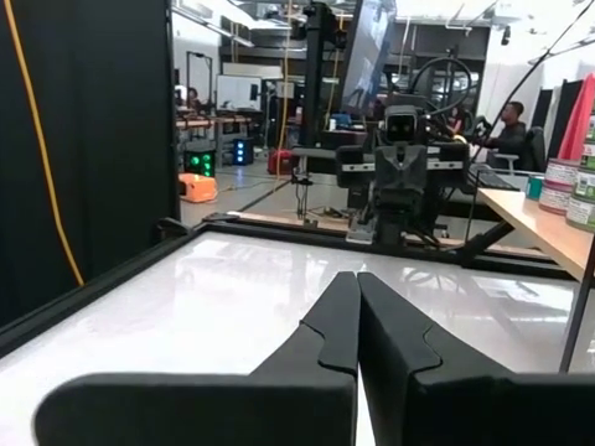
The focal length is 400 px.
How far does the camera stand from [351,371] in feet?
0.191

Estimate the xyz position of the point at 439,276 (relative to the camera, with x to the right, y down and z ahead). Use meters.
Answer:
(0.248, 0.094, 0.687)

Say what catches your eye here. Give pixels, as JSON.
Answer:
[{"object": "seated person", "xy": [515, 124]}]

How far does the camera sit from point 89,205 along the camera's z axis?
5.345ft

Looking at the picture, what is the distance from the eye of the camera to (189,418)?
36 millimetres

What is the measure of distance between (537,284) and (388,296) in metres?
0.715

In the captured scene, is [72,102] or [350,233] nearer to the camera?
[350,233]

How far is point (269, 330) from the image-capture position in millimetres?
484

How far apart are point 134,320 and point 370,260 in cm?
42.0

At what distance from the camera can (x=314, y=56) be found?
115.7cm

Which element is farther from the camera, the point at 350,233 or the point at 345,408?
the point at 350,233

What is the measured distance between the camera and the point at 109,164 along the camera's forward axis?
1.641m

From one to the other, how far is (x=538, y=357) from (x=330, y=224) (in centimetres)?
53.3

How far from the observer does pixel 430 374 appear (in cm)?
5.6

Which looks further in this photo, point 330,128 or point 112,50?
point 112,50

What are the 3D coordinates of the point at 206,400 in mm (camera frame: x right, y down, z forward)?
(-8, 16, 35)

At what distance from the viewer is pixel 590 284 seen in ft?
0.989

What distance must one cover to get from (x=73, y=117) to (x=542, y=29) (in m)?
4.950
